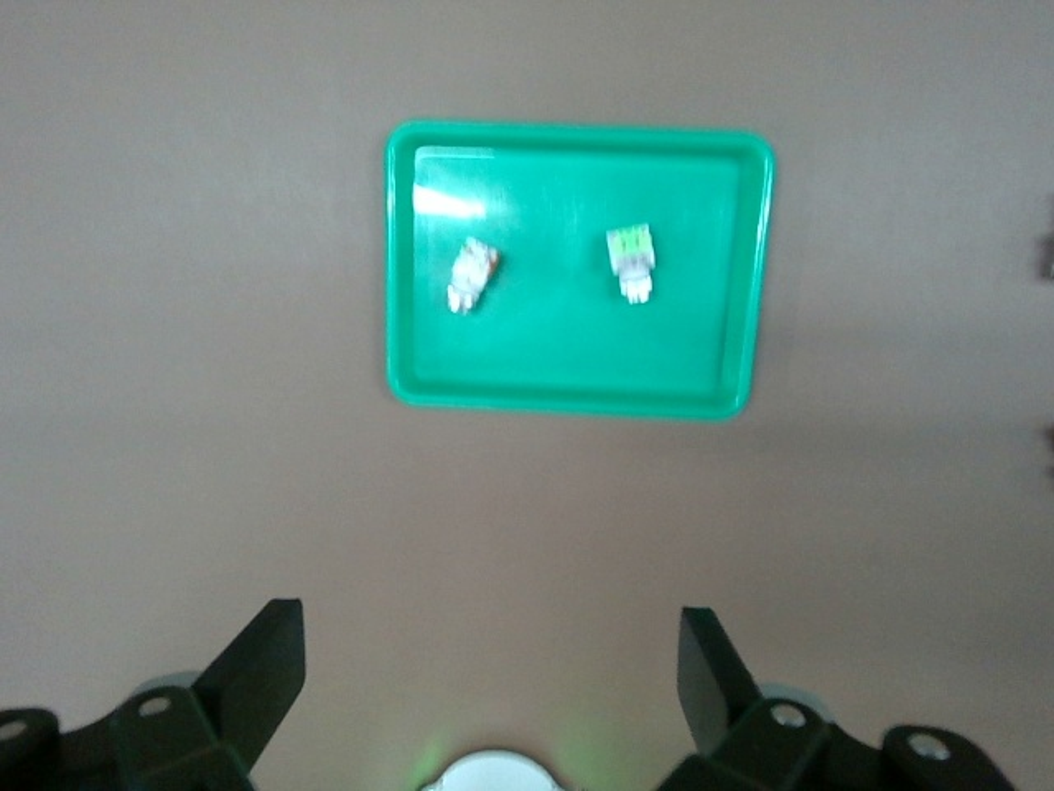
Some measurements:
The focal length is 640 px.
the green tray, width Around 33.9 cm, I'd say.
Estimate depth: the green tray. It's about 61.5 cm away.
